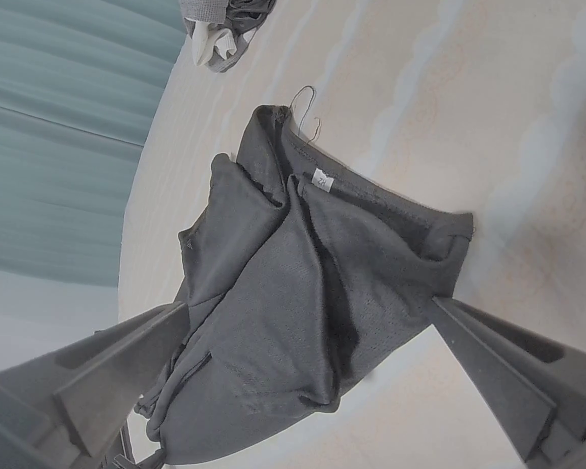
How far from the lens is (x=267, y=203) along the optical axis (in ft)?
0.626

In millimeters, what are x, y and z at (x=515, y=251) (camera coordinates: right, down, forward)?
(83, 10, 81)

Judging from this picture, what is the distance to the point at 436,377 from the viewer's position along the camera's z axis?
0.103m

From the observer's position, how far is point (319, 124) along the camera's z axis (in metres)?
0.175

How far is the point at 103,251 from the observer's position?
2.018 metres

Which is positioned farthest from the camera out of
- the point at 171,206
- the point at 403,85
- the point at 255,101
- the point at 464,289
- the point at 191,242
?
the point at 171,206

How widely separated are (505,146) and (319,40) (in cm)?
17.5

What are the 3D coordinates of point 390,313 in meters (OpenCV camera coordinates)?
(0.042, 0.035, 0.112)

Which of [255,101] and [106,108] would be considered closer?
[255,101]

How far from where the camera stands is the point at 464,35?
0.091 m

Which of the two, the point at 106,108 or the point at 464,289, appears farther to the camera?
the point at 106,108

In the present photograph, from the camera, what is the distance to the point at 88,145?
4.492 ft

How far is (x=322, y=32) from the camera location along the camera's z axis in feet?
0.590

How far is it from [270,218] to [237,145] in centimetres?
13.2

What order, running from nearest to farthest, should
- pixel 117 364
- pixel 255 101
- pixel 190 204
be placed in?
pixel 117 364 → pixel 255 101 → pixel 190 204

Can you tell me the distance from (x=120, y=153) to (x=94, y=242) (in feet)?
2.898

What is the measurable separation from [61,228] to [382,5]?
2.427m

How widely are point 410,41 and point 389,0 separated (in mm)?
47

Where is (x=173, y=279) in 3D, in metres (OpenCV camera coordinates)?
(-0.189, 0.077, 0.408)

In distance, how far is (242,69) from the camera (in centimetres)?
30.2

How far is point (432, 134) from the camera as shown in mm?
109

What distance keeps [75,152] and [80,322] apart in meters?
1.541

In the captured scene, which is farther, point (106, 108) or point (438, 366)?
point (106, 108)
